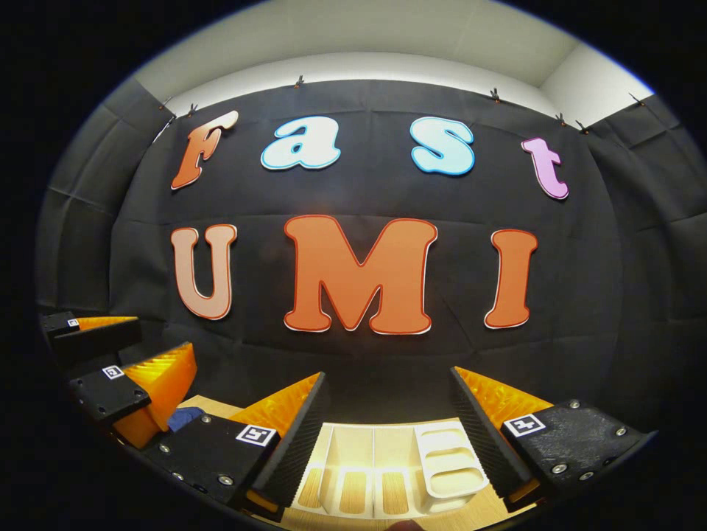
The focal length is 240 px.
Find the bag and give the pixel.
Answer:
(185, 418)

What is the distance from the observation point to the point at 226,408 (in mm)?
579

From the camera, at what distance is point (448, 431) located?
0.312 meters

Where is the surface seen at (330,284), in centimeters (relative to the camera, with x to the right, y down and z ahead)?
(-5.2, 4.8, 52.9)

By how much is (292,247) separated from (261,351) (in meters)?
0.323

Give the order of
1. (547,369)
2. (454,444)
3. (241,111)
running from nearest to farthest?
1. (454,444)
2. (547,369)
3. (241,111)

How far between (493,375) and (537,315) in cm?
22.4

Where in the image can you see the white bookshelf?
[384,472]

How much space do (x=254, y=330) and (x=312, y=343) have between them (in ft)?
0.538

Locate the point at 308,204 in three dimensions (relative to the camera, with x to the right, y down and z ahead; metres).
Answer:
(-0.111, -0.165, 0.548)

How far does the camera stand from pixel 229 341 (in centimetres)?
58.5

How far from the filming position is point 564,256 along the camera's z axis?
0.487 metres

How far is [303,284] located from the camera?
0.537m

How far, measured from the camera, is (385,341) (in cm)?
52.3

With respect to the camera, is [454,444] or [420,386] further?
[420,386]

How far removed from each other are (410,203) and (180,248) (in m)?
0.679

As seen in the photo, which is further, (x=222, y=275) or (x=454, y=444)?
(x=222, y=275)

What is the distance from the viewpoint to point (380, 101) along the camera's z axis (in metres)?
0.563

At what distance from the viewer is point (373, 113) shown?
56.0 centimetres
